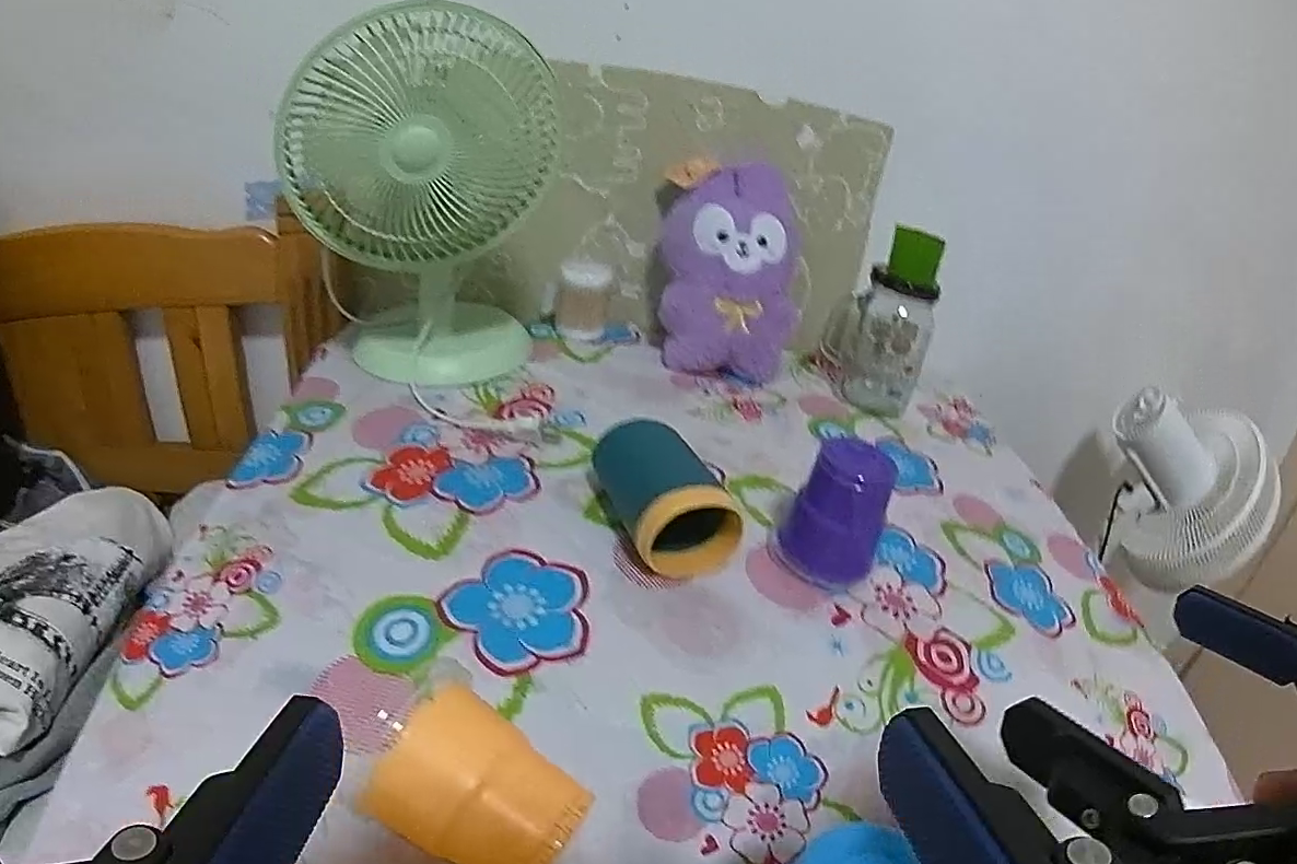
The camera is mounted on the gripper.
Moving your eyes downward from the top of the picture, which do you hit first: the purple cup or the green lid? The green lid
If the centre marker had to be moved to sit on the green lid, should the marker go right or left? Right
